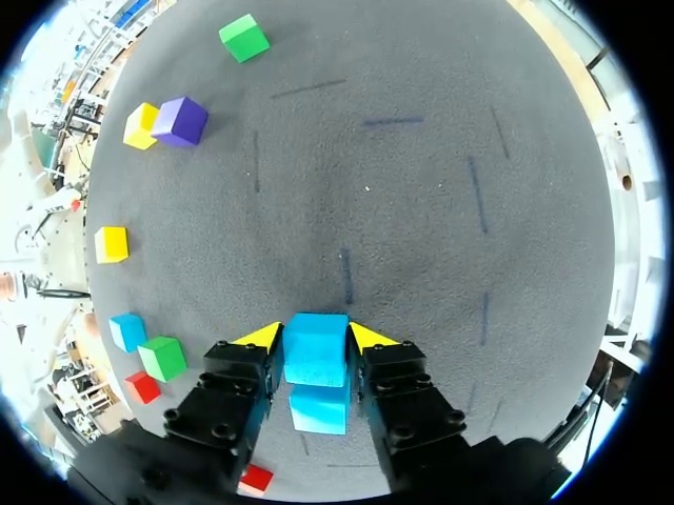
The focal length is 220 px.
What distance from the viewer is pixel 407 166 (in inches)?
4.38

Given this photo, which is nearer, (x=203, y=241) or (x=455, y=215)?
(x=455, y=215)

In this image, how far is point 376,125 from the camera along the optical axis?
0.373 ft

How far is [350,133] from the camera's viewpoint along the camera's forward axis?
0.117 m

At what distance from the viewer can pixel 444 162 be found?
0.107m

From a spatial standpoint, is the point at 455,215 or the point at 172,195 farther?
the point at 172,195

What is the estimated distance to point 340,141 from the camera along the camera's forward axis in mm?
118

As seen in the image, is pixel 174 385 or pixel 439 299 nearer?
pixel 439 299

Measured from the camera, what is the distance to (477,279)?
105 millimetres

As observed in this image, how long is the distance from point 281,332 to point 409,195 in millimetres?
96

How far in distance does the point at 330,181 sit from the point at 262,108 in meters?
0.074

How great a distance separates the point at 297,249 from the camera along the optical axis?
0.409 feet

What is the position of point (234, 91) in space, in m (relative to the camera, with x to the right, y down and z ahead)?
(-0.069, -0.120, 0.132)

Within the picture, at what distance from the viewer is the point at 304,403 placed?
0.096 meters

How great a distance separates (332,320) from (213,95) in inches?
7.48

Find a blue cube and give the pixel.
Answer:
[317,351]

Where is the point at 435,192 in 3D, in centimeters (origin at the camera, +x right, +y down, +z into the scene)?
(6.1, -2.9, 10.9)

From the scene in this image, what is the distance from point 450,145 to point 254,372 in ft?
0.483
